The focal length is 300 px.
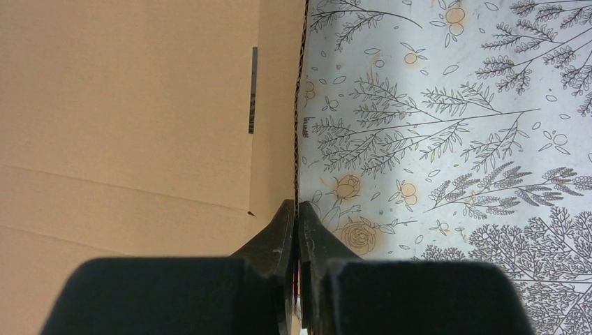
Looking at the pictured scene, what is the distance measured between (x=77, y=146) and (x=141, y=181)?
7.1 centimetres

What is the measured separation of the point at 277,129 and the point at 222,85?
0.057 meters

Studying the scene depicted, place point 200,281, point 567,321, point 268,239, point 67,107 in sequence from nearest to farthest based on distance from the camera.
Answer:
point 200,281
point 268,239
point 567,321
point 67,107

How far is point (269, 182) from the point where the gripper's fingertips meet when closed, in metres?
0.089

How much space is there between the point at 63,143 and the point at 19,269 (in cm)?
13.4

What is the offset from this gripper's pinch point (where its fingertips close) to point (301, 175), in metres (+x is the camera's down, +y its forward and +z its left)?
(-0.015, 0.089, -0.003)

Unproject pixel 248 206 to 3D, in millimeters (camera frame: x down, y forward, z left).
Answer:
(29, 242, 41)

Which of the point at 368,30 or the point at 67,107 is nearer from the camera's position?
the point at 368,30

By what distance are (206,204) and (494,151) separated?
0.222 metres

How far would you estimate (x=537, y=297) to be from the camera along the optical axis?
210 mm

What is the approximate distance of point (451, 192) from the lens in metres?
0.219

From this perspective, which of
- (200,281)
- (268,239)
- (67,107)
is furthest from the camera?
(67,107)

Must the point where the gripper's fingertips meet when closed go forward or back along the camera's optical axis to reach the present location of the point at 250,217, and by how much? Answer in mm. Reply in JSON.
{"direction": "forward", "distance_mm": 93}

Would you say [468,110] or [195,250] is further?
[195,250]

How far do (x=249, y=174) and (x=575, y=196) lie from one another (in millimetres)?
232

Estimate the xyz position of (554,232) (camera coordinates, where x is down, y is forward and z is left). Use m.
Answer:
(0.042, 0.207, -0.178)

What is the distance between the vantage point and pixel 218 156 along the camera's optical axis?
9.58 inches

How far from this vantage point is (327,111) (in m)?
0.234

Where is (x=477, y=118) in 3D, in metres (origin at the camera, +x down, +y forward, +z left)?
(-0.038, 0.215, -0.128)

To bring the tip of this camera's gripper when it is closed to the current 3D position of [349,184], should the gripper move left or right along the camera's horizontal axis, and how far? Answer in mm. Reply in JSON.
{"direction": "right", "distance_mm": 40}

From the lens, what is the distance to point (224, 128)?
0.788 feet

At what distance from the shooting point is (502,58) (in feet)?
0.693

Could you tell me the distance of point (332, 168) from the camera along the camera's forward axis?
234 millimetres

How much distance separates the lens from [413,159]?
0.223 meters

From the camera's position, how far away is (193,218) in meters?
0.253

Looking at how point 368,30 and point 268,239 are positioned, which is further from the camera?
point 368,30

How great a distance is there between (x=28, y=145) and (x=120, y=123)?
102 millimetres
